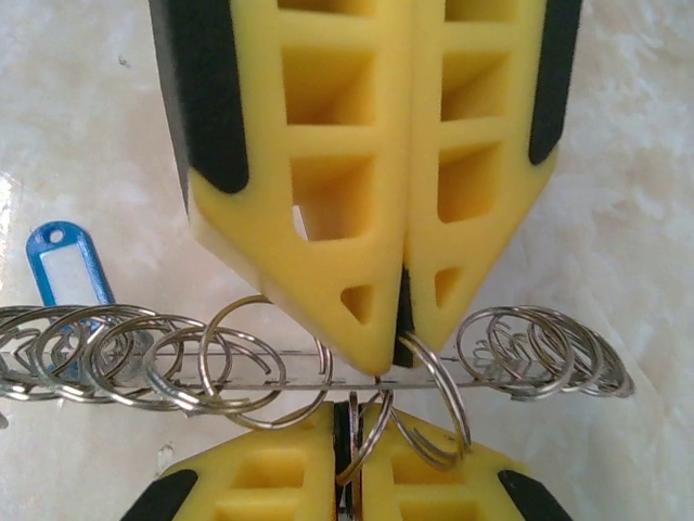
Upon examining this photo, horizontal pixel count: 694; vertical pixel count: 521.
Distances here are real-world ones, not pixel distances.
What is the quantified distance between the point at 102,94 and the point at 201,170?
19.3cm

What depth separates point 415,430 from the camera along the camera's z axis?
75 mm

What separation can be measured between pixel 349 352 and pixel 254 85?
0.116 ft

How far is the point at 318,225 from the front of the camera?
72mm

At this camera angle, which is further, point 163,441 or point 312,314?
point 163,441

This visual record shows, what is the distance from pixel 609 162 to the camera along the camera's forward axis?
0.27 meters

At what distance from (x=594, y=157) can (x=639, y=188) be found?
1.43 inches

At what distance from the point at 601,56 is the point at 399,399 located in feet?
0.93

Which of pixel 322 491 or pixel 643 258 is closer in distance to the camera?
pixel 322 491

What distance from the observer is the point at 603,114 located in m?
0.28

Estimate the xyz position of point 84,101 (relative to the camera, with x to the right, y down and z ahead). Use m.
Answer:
(-0.119, -0.074, 0.191)

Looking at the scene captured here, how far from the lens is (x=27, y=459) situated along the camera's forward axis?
15.0 cm

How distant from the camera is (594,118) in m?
0.28

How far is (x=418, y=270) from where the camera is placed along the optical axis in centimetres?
5.8

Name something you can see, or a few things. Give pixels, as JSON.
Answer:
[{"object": "split ring", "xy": [376, 434]}, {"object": "keyring", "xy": [271, 375]}]

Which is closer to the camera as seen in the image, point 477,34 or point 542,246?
point 477,34

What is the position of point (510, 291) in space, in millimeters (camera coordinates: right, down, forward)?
(86, 14, 225)

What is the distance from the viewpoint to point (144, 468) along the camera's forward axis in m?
0.16
